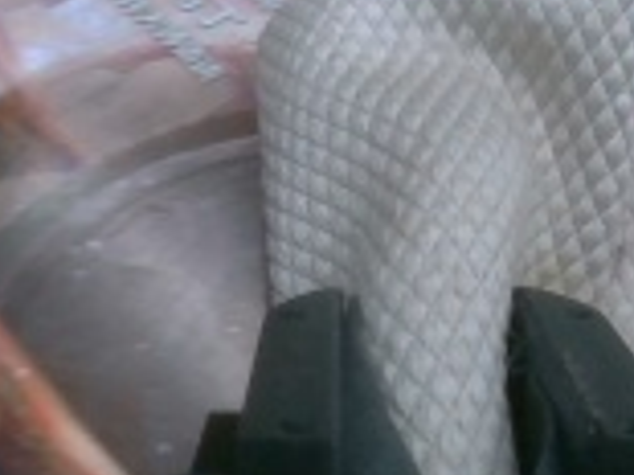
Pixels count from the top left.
the surface at column 79, row 112 z-depth (inches): 5
the bunched cream cloth at column 460, row 198 z-depth (inches): 4
the surface at column 411, row 22 z-depth (inches): 5
the surface at column 439, row 296 z-depth (inches): 4
the surface at column 599, row 239 z-depth (inches): 4
the surface at column 14, row 47 z-depth (inches): 6
the surface at column 202, row 34 camera distance (inches): 6
camera-to-surface at column 370, row 354 distance (inches): 4
